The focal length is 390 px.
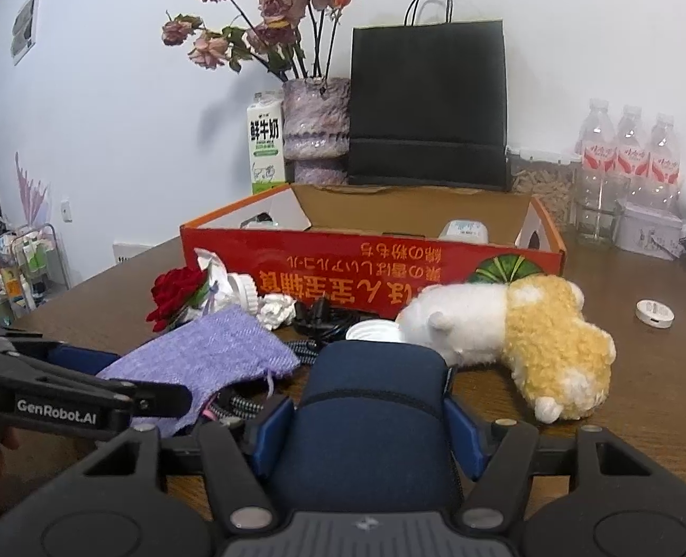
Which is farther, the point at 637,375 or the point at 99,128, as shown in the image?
the point at 99,128

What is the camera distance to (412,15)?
0.60 meters

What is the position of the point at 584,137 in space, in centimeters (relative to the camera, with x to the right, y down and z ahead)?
(39.2, -24.3, 53.3)

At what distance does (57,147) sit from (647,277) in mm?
1914

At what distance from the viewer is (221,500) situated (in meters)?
0.06

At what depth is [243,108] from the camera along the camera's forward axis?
2.797ft

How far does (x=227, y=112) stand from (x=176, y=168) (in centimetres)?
24.9

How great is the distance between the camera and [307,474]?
0.10 m

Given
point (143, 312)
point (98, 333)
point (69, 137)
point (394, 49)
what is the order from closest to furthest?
point (98, 333), point (143, 312), point (394, 49), point (69, 137)

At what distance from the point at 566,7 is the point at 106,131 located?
133.5 centimetres

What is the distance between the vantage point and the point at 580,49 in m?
0.51

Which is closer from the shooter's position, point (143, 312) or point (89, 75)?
point (143, 312)

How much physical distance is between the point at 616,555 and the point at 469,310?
197mm

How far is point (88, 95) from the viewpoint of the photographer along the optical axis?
3.580ft

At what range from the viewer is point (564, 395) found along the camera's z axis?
16.9 centimetres

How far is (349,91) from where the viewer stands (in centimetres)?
65.7

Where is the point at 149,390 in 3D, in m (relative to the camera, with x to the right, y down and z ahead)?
(-0.093, 0.051, 0.166)

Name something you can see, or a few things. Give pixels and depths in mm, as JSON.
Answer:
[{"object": "dark navy fabric-covered case", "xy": [368, 404], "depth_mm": 123}, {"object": "white-and-tan plush animal", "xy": [517, 335], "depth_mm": 211}]
